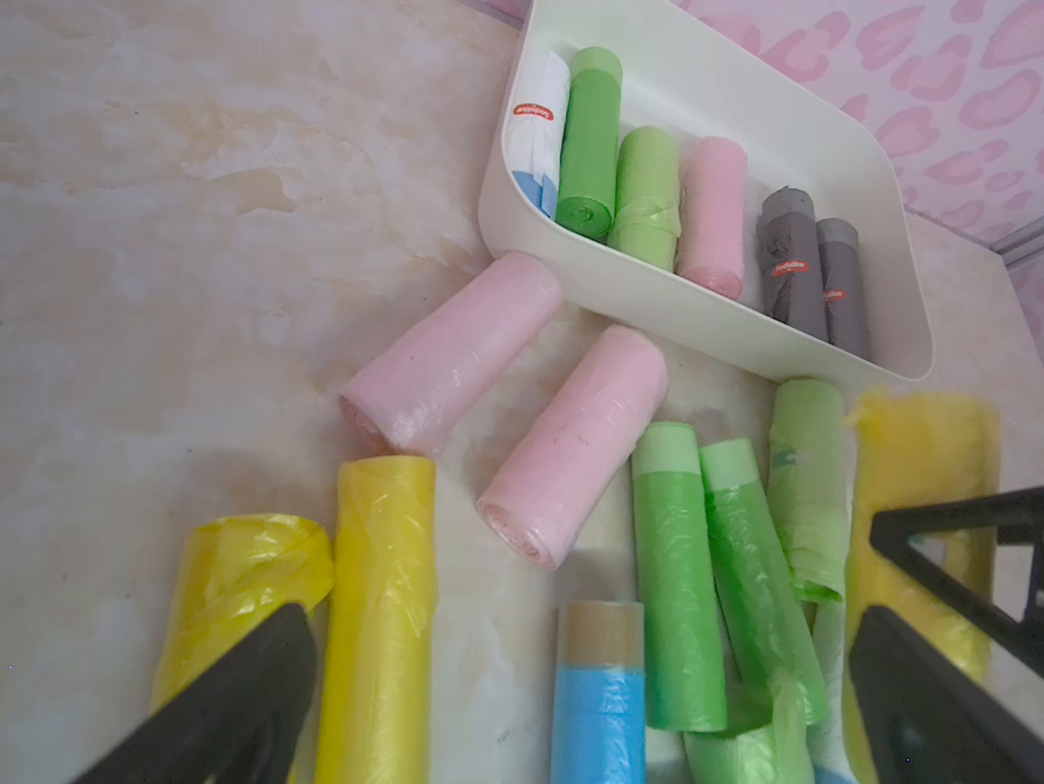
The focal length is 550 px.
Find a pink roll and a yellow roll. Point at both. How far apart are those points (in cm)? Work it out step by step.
Pink roll: pixel (536, 505), depth ≈ 26.4 cm
Yellow roll: pixel (372, 762), depth ≈ 20.2 cm
Gap across the image ≈ 8.8 cm
Depth gap = 26.4 - 20.2 = 6.2 cm
Straight-line distance = √(gap across the image² + depth gap²) = √(8.8² + 6.2²) = 10.8 cm
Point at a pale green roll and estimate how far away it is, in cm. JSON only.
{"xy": [809, 430], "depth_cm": 37.8}
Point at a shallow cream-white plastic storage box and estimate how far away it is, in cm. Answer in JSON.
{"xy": [700, 88], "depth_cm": 49.5}
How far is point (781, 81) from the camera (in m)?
0.485
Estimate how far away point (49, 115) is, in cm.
27.9
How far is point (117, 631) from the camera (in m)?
0.217
